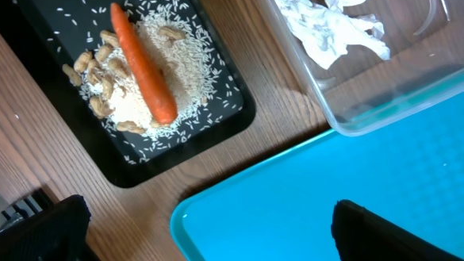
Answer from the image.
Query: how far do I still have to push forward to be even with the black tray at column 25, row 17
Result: 9.1 inches
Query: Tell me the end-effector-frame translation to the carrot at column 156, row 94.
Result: 2.2 inches to the left; 0.8 inches down; 7.0 inches forward
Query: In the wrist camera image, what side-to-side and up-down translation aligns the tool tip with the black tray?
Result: 8.0 inches to the left; 1.9 inches up
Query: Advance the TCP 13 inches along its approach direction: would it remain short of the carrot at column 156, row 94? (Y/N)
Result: N
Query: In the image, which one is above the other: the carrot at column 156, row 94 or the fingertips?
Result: the carrot at column 156, row 94
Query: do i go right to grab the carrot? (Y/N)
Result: N
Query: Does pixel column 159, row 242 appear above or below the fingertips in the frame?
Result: below
